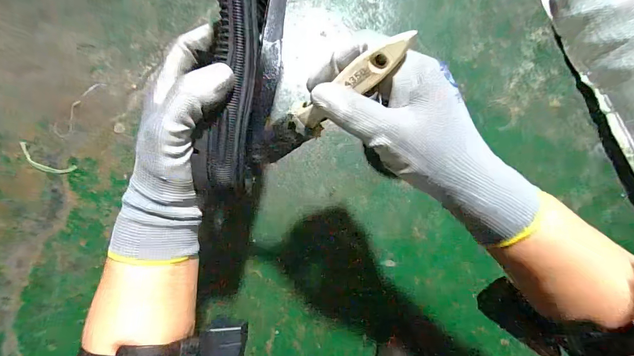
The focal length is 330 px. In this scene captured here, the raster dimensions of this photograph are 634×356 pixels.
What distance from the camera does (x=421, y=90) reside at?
0.648ft

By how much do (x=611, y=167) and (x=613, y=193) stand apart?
0.042 m

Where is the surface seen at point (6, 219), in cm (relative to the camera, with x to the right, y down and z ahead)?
(-42.2, 5.7, 45.3)

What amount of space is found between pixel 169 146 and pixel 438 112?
16.8 cm

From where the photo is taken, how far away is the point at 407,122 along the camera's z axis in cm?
19.6

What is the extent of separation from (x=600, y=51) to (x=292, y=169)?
1.536 feet

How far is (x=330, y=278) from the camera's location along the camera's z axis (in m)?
0.478

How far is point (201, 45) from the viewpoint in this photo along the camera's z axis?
0.825ft

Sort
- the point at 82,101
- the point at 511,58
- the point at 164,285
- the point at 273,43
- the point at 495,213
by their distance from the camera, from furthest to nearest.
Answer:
the point at 511,58 > the point at 82,101 > the point at 273,43 > the point at 164,285 > the point at 495,213

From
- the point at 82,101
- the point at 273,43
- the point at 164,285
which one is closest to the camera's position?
the point at 164,285

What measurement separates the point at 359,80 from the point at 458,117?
0.066 m

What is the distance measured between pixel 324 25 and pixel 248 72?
30.3 centimetres

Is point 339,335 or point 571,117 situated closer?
point 339,335

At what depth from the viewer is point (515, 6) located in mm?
521

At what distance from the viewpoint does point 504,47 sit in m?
0.513

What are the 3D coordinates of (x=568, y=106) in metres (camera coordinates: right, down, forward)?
(0.400, -0.115, 0.531)

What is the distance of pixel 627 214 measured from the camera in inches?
20.53

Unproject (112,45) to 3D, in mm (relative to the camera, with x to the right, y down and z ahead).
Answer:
(-281, -183, 459)

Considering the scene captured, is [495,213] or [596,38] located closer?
[495,213]

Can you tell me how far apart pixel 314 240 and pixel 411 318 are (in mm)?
171

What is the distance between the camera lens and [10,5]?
18.05 inches

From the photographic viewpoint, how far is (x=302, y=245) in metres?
0.474

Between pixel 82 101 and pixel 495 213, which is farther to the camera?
pixel 82 101
